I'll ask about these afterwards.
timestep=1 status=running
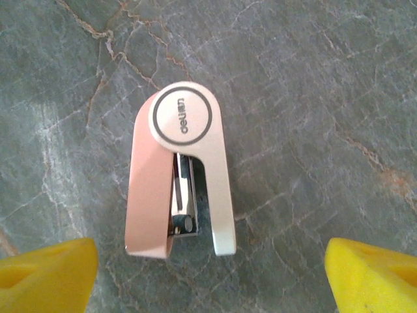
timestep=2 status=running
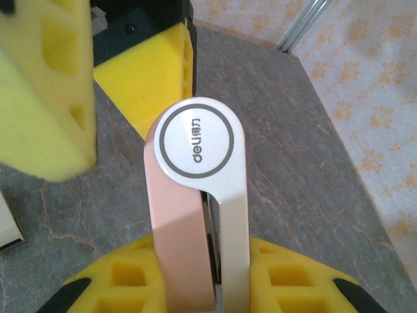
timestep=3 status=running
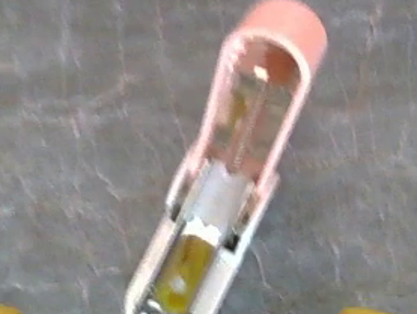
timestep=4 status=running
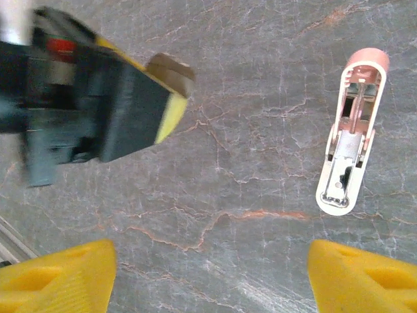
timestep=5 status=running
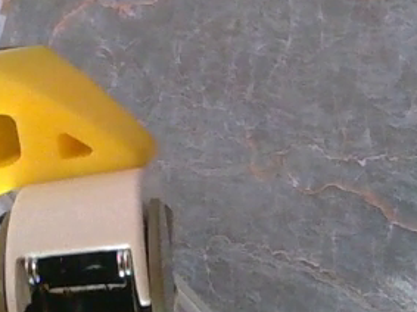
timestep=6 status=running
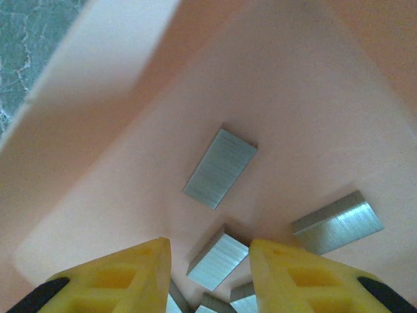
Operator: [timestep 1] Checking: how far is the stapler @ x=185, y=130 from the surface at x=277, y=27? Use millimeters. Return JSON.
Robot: {"value_mm": 73}
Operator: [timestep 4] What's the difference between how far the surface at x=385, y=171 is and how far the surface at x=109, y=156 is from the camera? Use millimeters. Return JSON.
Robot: {"value_mm": 36}
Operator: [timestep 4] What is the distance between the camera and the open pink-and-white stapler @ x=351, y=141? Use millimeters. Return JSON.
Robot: {"value_mm": 178}
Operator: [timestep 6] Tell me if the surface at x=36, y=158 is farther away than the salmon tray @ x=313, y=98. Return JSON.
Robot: {"value": true}
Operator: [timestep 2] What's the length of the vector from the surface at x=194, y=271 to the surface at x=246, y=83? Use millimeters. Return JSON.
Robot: {"value_mm": 542}
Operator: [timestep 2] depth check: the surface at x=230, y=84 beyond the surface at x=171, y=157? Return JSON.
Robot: {"value": true}
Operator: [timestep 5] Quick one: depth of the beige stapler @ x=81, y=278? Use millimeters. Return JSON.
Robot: {"value_mm": 95}
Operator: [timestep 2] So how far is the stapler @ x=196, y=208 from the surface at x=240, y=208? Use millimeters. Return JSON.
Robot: {"value_mm": 12}
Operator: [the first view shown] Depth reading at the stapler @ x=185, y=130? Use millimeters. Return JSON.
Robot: {"value_mm": 90}
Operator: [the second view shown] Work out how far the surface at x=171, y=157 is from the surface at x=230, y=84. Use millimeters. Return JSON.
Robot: {"value_mm": 501}
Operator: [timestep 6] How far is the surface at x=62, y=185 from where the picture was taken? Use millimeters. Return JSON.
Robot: {"value_mm": 100}
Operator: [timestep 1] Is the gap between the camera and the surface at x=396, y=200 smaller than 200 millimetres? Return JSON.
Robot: {"value": true}
